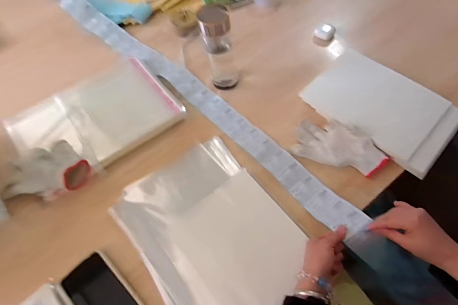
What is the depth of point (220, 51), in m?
0.630
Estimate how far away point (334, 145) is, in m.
0.591
